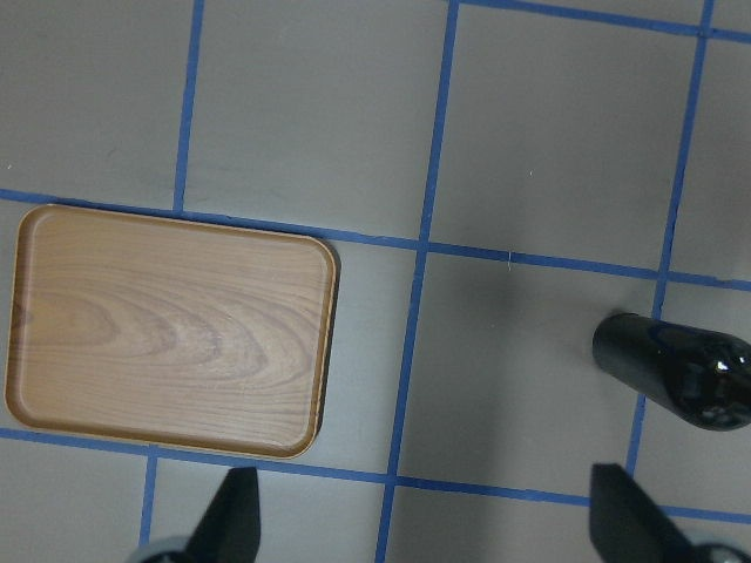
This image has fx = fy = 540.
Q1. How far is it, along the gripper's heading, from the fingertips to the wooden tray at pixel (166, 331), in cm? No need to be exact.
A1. approximately 38 cm

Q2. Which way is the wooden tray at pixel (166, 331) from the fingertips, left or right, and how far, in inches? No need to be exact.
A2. 9 in to the left

